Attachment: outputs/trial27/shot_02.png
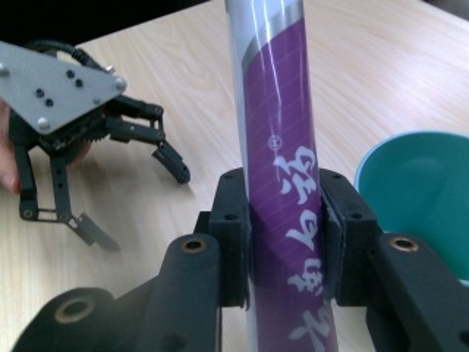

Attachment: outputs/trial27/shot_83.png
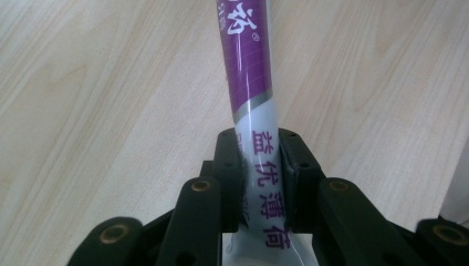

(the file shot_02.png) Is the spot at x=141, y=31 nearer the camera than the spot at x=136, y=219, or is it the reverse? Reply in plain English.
The closer one is the spot at x=136, y=219.
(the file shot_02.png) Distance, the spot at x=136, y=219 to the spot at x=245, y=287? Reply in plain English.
22 centimeters
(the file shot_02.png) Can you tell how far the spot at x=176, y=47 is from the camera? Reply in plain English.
About 47 centimeters.
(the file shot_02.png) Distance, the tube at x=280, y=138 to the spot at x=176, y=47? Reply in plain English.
My estimate is 44 centimeters.
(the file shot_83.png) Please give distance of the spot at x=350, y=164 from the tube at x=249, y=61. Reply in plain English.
The distance is about 11 centimeters.
